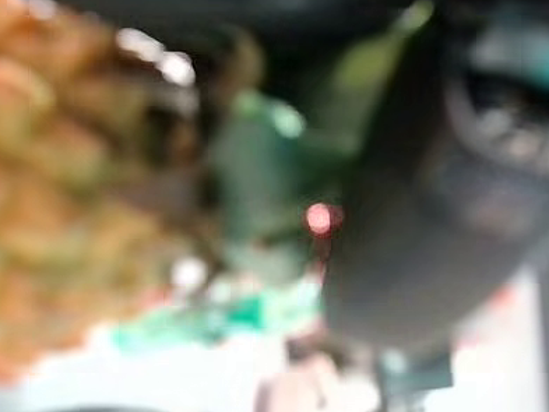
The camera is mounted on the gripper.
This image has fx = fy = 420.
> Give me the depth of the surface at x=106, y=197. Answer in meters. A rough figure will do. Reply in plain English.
The surface at x=106, y=197 has a depth from the camera of 0.10 m.
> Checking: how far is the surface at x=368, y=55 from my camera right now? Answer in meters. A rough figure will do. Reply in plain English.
The camera sees the surface at x=368, y=55 at a depth of 0.07 m.
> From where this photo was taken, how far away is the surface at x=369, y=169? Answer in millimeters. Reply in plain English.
Measured from the camera, the surface at x=369, y=169 is 63 mm away.
